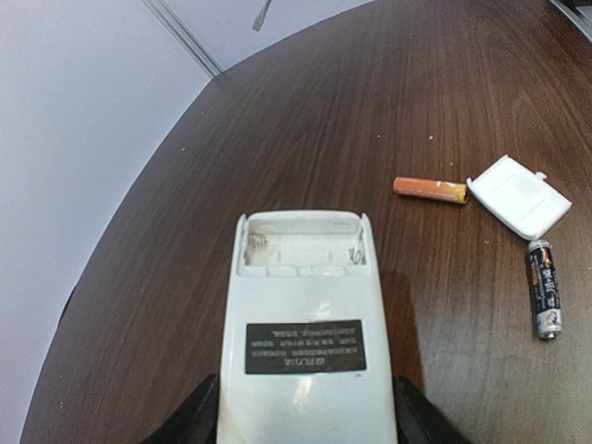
<question>Toward which side of the frame must the dark rectangular label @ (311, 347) be moved to get to the orange battery? Say left or right.</question>
<answer>right</answer>
<question>Is the dark rectangular label closer to the camera or farther from it than the orange battery?</question>
<answer>closer</answer>
<question>Should the dark rectangular label go down or up in the frame in order to reach the orange battery?</question>
<answer>up</answer>
